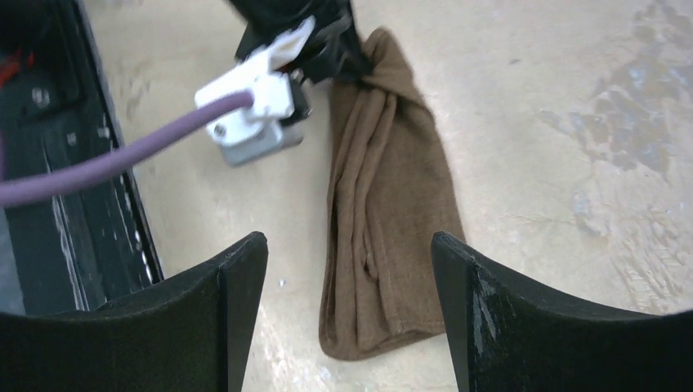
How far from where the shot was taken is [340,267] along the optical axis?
0.275 m

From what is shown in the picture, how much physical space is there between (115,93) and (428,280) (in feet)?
1.145

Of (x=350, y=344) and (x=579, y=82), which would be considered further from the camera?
(x=579, y=82)

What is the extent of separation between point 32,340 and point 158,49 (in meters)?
0.388

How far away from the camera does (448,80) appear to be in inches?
12.88

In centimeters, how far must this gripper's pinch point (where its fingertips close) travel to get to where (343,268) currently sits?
13.0

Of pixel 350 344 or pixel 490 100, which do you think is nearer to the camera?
pixel 350 344

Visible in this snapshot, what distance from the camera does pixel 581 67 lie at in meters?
0.321

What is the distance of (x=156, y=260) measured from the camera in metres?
0.314

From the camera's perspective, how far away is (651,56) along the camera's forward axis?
0.318 meters

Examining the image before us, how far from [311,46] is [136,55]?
252 millimetres

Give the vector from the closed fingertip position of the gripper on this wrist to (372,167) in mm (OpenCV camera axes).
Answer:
(17, -44, 141)

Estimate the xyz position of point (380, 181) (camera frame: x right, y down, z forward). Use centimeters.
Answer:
(2.3, -1.7, 30.3)

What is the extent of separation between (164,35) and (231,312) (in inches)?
14.17

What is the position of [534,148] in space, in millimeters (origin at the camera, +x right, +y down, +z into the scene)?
(159, -47, 310)

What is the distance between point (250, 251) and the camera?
0.406 feet

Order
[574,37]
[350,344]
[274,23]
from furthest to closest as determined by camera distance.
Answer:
1. [574,37]
2. [350,344]
3. [274,23]

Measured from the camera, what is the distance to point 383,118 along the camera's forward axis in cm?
30.1

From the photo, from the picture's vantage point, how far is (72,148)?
0.335 meters

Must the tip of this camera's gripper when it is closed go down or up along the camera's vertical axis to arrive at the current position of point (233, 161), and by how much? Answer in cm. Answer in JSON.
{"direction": "up", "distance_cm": 3.7}

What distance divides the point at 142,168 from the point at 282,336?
0.666 feet

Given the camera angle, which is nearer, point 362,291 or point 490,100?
point 362,291

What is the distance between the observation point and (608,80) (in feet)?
1.039

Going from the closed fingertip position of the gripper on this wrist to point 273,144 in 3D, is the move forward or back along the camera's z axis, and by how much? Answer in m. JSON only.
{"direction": "forward", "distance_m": 0.029}

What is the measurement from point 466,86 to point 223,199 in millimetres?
244

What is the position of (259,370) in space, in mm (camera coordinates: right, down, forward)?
(-77, 139, 291)

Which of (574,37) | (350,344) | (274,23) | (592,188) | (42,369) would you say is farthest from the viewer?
(574,37)
